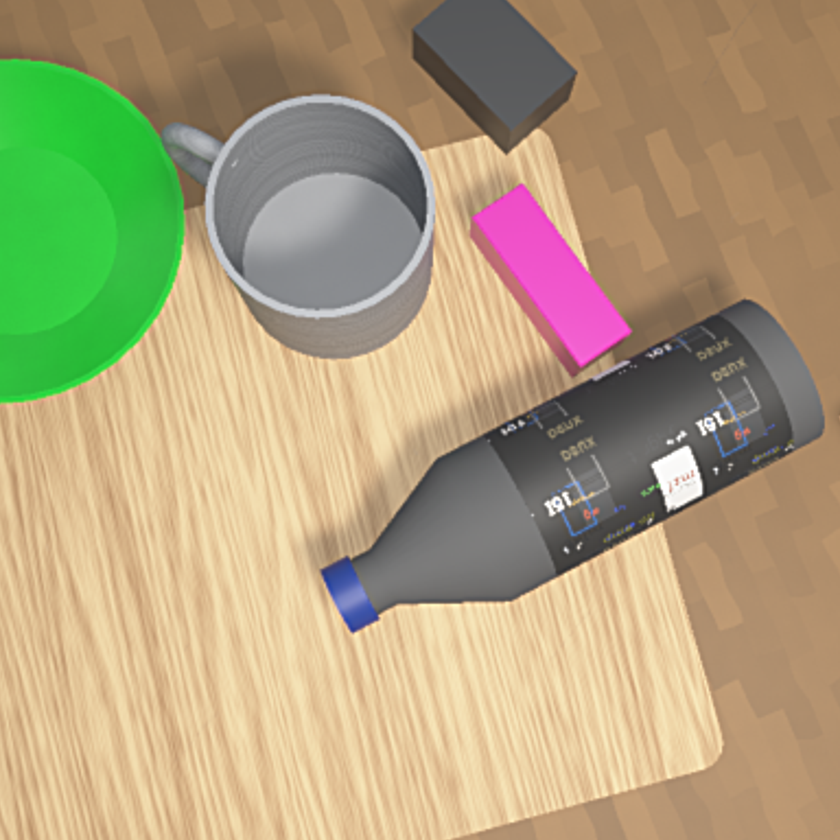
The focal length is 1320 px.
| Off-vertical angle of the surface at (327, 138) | 0 deg |
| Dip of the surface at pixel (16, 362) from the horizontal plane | 33 deg |
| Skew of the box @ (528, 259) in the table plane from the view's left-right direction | 55 deg |
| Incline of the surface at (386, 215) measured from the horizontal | 0 deg |
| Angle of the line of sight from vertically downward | 7 deg |
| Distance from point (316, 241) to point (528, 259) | 10.0 centimetres |
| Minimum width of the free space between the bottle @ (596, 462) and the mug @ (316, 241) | 5.9 centimetres |
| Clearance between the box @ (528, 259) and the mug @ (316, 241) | 1.8 centimetres |
